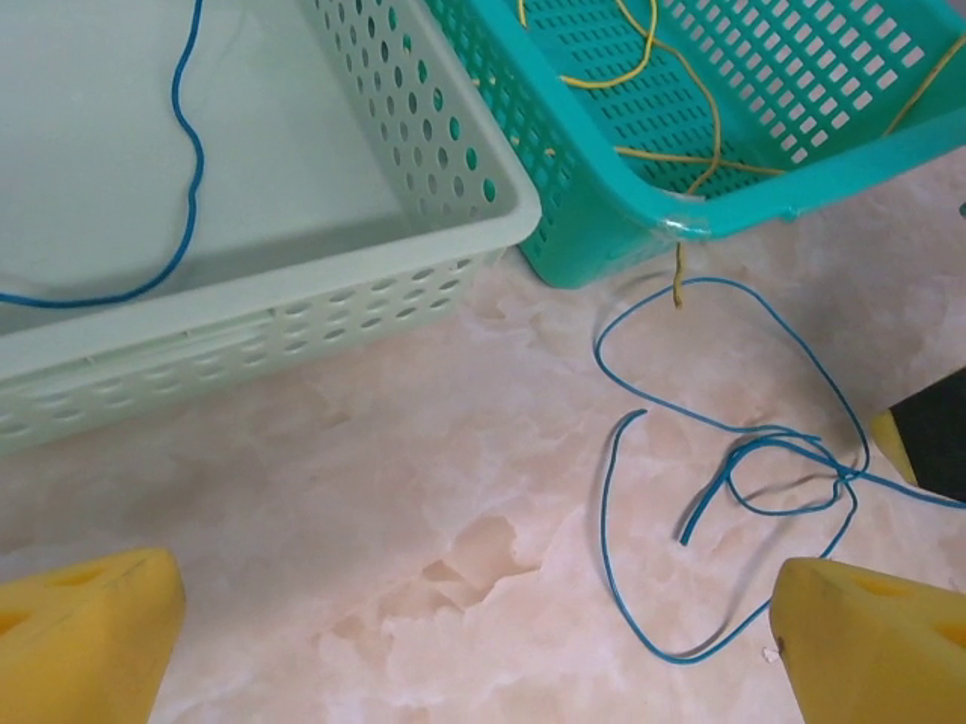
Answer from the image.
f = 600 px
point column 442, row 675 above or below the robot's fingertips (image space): below
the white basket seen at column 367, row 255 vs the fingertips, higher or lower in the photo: higher
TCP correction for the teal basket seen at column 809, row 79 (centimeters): 19.2 right; 7.3 up
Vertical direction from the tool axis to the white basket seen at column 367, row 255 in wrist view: up
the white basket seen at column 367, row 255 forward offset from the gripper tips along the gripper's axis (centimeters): 9.7
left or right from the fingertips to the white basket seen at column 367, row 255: left
